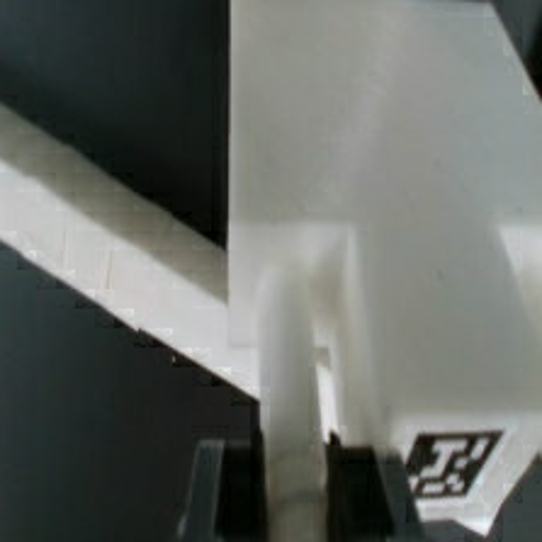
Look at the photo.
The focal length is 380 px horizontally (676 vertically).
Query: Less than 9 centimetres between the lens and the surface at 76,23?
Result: no
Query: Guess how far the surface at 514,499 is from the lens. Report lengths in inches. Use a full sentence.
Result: From where the picture was taken, the surface at 514,499 is about 8.6 inches away.
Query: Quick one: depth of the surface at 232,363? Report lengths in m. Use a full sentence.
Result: The camera sees the surface at 232,363 at a depth of 0.169 metres.
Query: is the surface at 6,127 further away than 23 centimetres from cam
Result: no
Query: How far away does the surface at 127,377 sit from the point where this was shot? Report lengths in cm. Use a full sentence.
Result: The surface at 127,377 lies at roughly 21.2 centimetres from the camera.
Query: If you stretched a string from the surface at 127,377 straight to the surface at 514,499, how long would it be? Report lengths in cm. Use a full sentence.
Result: The distance separating the surface at 127,377 and the surface at 514,499 is roughly 22.0 centimetres.
